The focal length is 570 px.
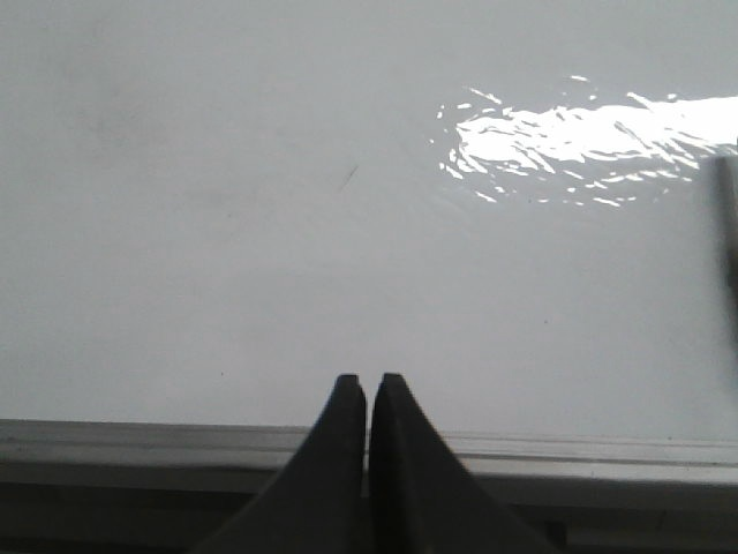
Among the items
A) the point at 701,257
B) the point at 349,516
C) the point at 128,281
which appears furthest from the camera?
the point at 128,281

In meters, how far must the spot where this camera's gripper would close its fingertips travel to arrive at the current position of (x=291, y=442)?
0.16

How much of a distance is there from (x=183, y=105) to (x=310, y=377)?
16.2 centimetres

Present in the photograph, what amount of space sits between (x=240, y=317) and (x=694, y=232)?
0.22 m

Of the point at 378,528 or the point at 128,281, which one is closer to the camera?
the point at 378,528

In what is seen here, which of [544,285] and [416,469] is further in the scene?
[544,285]

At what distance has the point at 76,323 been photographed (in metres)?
0.29

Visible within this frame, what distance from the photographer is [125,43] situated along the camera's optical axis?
32.2cm

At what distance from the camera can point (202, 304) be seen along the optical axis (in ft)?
0.95

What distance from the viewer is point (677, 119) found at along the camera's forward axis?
0.28 metres

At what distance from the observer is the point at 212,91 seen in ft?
1.02

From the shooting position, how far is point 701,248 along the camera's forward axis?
271 mm

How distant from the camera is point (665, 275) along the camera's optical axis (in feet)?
0.89

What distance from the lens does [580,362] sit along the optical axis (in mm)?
266

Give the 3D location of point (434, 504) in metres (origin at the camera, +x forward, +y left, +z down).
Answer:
(0.071, -0.008, 0.031)

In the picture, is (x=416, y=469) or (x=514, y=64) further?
(x=514, y=64)

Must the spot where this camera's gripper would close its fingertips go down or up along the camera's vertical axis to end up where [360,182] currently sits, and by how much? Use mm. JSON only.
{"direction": "up", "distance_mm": 70}

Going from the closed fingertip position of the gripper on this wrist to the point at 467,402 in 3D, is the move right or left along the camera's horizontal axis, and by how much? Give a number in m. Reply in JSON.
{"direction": "right", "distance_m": 0.046}

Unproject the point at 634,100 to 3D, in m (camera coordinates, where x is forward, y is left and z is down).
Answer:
(0.289, -0.134, -0.077)

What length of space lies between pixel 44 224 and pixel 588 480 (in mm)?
297

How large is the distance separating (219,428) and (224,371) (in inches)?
1.06

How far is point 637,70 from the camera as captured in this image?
292 mm

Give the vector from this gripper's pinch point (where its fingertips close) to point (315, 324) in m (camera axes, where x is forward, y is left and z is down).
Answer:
(0.165, 0.026, 0.002)

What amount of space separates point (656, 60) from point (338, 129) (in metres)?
0.17

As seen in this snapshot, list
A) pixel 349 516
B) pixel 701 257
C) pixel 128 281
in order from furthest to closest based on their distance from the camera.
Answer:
pixel 128 281, pixel 701 257, pixel 349 516

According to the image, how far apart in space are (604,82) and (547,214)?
7.6 centimetres

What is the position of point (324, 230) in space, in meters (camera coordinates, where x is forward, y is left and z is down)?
(0.291, 0.023, -0.012)
